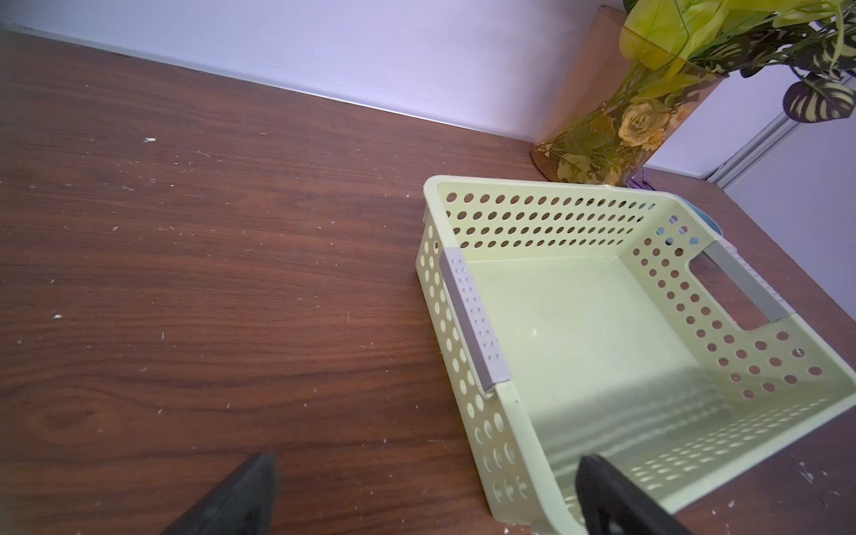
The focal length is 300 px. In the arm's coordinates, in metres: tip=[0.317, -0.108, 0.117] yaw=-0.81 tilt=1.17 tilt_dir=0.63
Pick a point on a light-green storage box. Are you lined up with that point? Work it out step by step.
Light-green storage box: at (598, 357)
Spot straight below the gripper: (379, 501)
Offset right in the picture ≈ 0.191 m
Offset up in the picture ≈ 0.107 m
Picture right, in the arm's axes = (cos(yaw), sin(yaw)) = (cos(-0.81), sin(-0.81)) = (0.689, -0.724)
Picture up, in the arm's axes = (-sin(yaw), cos(yaw)) = (0.724, 0.689)
Move = offset right · picture right + offset up · picture up = 0.191 · (0.689, -0.724) + 0.107 · (0.724, 0.689) = (0.209, -0.065) m
Target = tip + move = (0.317, -0.108) + (0.209, -0.065) = (0.526, -0.173) m
Distance to move = √(0.209² + (-0.065)²) = 0.219 m
Lined up (within 0.02 m)? 0.219 ≥ 0.02, so no
